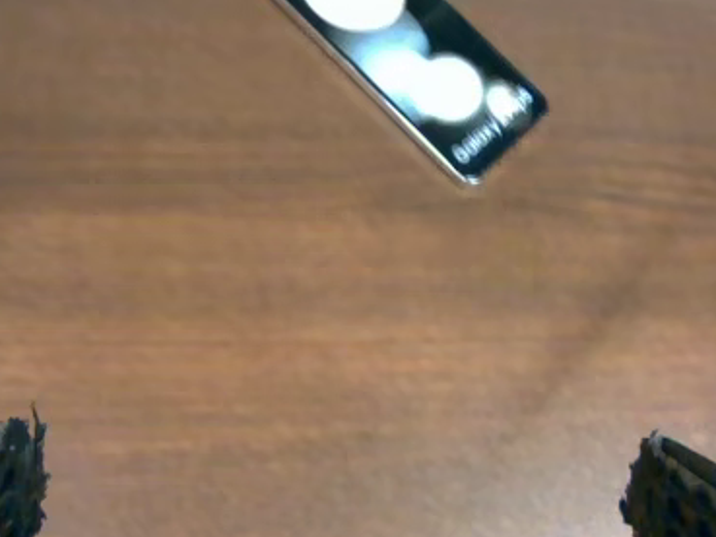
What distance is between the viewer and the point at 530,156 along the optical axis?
0.33 meters

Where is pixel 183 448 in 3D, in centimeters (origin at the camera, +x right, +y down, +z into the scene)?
(-6.9, 7.1, 25.1)

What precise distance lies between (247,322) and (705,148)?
0.27 meters

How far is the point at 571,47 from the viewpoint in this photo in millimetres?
351

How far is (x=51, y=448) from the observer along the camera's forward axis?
0.789 ft

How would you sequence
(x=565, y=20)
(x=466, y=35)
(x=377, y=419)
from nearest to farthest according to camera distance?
1. (x=377, y=419)
2. (x=466, y=35)
3. (x=565, y=20)

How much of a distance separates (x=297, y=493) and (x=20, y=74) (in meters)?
0.22

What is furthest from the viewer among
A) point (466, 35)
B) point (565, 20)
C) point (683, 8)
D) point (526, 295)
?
point (683, 8)

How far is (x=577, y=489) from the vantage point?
0.28m

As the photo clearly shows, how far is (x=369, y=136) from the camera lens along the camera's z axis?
0.31 metres

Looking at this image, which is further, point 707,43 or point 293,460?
point 707,43

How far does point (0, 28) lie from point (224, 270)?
15.4 cm

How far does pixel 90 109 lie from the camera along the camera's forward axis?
0.28 metres

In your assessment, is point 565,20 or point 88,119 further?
point 565,20

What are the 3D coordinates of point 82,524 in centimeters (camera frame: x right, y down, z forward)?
(-10.3, 9.6, 23.6)

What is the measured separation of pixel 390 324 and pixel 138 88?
0.16m

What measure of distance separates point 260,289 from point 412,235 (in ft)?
0.25

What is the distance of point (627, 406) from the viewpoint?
0.30 metres

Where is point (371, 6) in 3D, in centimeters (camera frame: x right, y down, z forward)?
(0.7, -13.6, 32.1)

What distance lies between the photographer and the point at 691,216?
33.8 centimetres

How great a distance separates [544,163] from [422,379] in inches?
5.18

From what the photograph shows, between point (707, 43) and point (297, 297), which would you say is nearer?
point (297, 297)

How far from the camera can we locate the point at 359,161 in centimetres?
30.3
